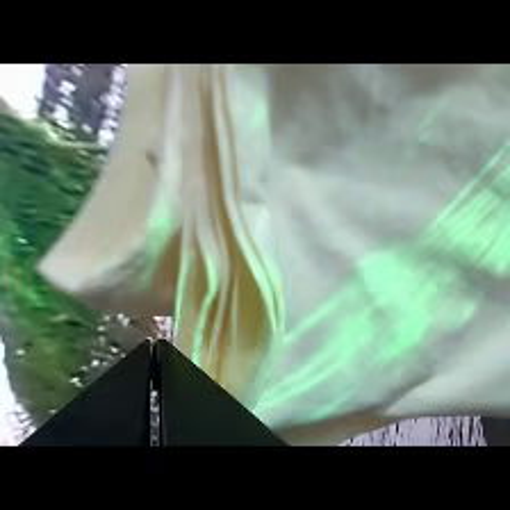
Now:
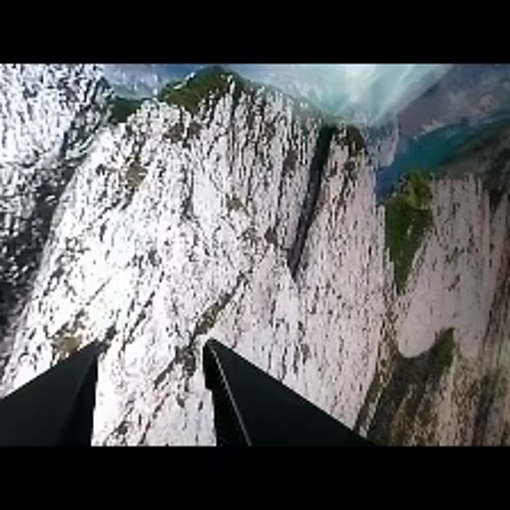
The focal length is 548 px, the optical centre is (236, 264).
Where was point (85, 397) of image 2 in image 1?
on the gripper
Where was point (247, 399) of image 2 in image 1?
on the gripper
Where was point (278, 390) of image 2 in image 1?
on the gripper
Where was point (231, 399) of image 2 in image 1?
on the gripper
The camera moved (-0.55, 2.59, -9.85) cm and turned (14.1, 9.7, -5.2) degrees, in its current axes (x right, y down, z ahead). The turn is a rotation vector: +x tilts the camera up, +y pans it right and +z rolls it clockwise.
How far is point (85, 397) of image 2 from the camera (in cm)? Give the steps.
Same point in image 1: it moves with the camera, so can't triangulate
Estimated depth ≈ 13.7 cm
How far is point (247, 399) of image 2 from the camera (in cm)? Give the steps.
Same point in image 1: it moves with the camera, so can't triangulate
Estimated depth ≈ 12.1 cm
